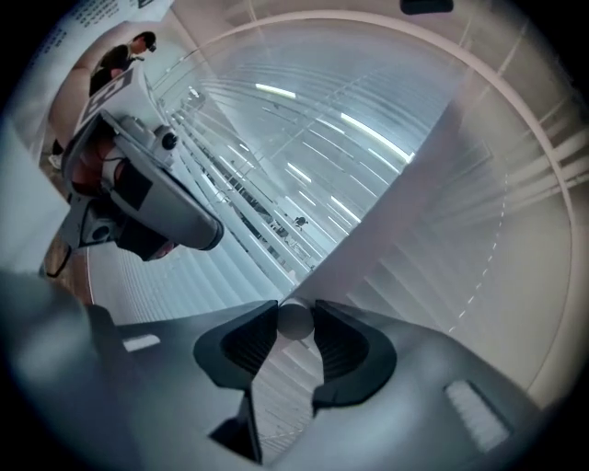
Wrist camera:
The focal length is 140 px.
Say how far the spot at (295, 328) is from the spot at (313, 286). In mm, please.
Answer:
42 millimetres
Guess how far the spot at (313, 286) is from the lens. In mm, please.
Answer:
112 millimetres
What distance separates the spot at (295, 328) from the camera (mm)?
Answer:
107 millimetres
